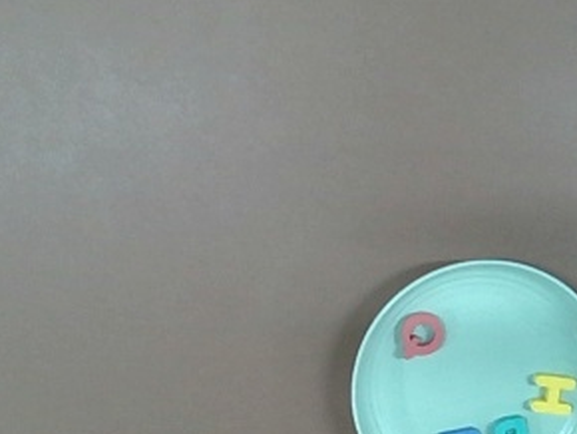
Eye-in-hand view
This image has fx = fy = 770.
What's the z-distance of the surface at (40, 331) from the camera? (Unit: cm) Return JSON.

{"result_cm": 59.9}

Estimate the camera's range to the green plate seen at (375, 399). (Unit: cm) Return JSON.

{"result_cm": 58.4}

Does the gap between the lens and the surface at (86, 255) exceed 40cm? Return JSON.

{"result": true}

If I'm looking through this camera, how far away is the surface at (279, 32)? (Unit: cm) Return JSON.

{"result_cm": 57.9}

